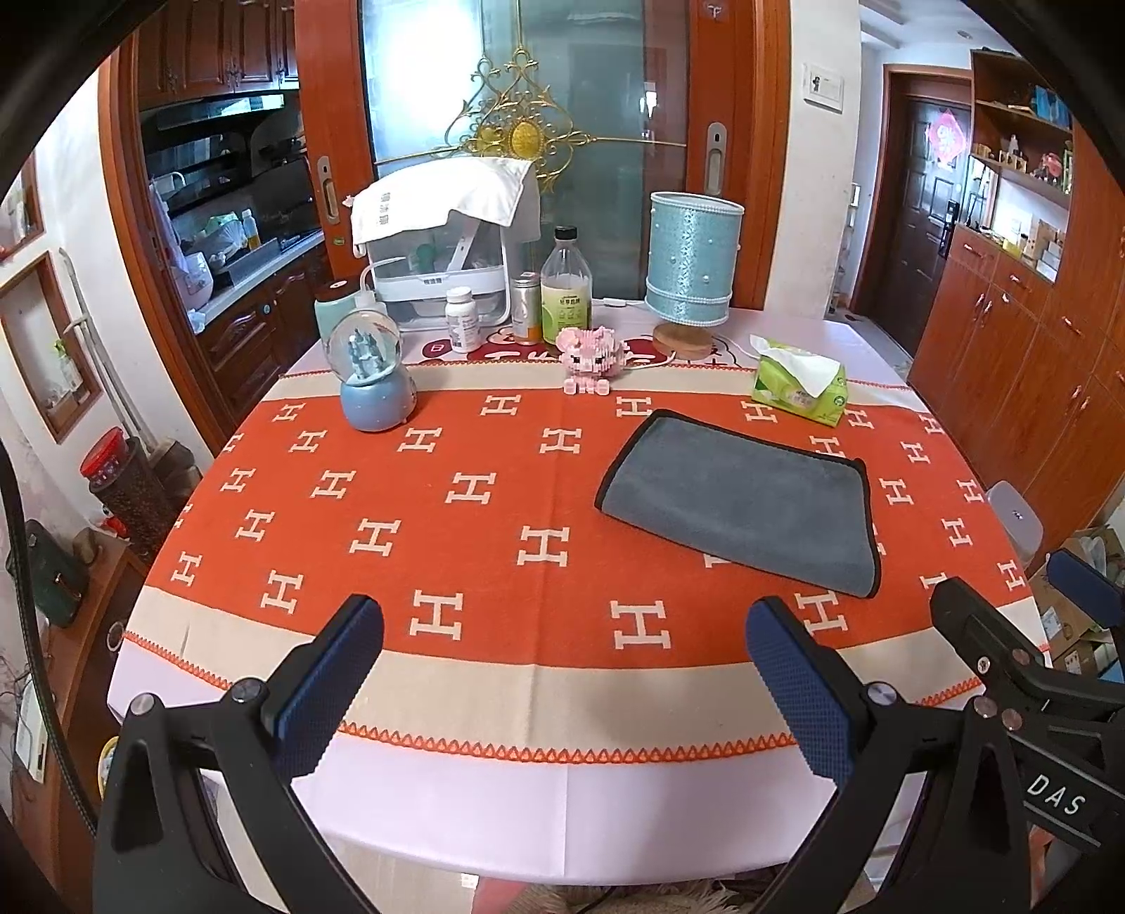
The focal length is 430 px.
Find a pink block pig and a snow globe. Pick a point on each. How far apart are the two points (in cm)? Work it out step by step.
Pink block pig: pixel (591, 356), depth ≈ 54.2 cm
Snow globe: pixel (373, 384), depth ≈ 49.3 cm
Gap in the image plane ≈ 27.4 cm
Depth gap = 54.2 - 49.3 = 4.9 cm
Total distance = √(gap in the image plane² + depth gap²) = √(27.4² + 4.9²) = 27.8 cm
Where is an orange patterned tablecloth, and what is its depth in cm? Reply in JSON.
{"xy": [451, 535], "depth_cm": 41.6}
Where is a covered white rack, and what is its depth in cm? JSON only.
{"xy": [444, 240], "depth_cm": 63.3}
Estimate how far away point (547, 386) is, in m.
0.59
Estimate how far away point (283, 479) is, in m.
0.48
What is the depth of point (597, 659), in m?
0.32
